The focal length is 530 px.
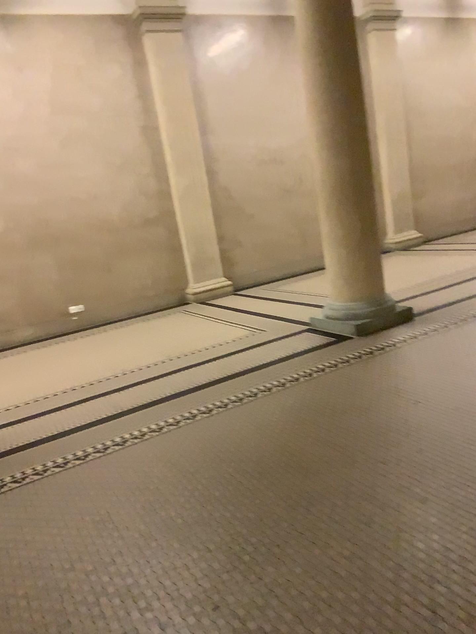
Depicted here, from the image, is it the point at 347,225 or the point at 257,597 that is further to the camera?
the point at 347,225

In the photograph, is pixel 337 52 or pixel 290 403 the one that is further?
pixel 337 52

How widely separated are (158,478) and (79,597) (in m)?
0.85

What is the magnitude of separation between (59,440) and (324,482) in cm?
191

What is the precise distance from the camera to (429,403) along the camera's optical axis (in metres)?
3.21

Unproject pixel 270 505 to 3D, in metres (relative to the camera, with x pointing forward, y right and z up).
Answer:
(2.43, 0.15, -0.90)

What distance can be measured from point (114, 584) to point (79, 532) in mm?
464

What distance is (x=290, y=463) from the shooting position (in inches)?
109

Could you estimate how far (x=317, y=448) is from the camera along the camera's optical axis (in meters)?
2.88

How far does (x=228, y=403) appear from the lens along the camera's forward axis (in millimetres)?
3744

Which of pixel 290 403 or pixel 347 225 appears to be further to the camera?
pixel 347 225

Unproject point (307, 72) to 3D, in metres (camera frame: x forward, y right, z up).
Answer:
(4.69, 0.63, 2.12)

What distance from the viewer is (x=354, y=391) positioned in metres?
3.57

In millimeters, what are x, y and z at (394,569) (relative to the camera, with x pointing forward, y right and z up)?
(1904, 568, -938)

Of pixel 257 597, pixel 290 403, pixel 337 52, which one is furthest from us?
pixel 337 52

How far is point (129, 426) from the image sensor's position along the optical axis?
3619mm

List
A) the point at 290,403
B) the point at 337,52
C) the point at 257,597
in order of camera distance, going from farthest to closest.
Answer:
the point at 337,52
the point at 290,403
the point at 257,597

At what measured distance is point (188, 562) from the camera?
213 centimetres

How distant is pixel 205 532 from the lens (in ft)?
7.57

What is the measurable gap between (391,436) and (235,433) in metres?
0.93

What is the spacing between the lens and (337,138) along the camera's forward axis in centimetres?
473

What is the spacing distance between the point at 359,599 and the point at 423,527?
1.52 ft

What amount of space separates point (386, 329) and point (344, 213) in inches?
44.9
